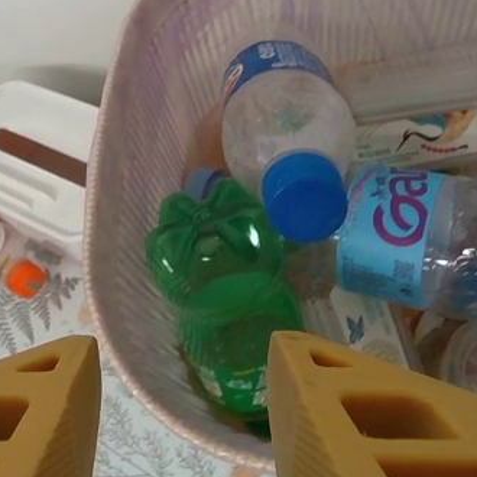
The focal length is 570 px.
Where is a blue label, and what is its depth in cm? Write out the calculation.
Position in the image: (392, 200)
Edge pixels: (376, 295), (398, 169)
Span in pixels = √((398 − 376)² + (295 − 169)²) = 128 px
Actual span ≈ 5.9 cm
Depth = focal length × actual span / span in pixels = 570 × 5.9 / 128 = 26.3 cm
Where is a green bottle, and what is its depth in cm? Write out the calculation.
Position in the image: (213, 249)
Edge pixels: (180, 320), (282, 278)
Span in pixels = √((282 − 180)² + (320 − 278)²) = 110 px
Actual span ≈ 4.8 cm
Depth = focal length × actual span / span in pixels = 570 × 4.8 / 110 = 24.9 cm
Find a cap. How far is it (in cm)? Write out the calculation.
Position in the image: (302, 188)
Edge pixels: (304, 152), (304, 242)
Span in pixels = 242 − 152 = 90 px
Actual span ≈ 3.4 cm
Depth = focal length × actual span / span in pixels = 570 × 3.4 / 90 = 21.5 cm
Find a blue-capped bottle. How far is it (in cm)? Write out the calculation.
Position in the image: (289, 126)
Edge pixels: (223, 141), (354, 141)
Span in pixels = 354 − 223 = 131 px
Actual span ≈ 5.6 cm
Depth = focal length × actual span / span in pixels = 570 × 5.6 / 131 = 24.4 cm
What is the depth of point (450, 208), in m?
0.246
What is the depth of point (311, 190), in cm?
20.6
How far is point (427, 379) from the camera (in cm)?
7.4
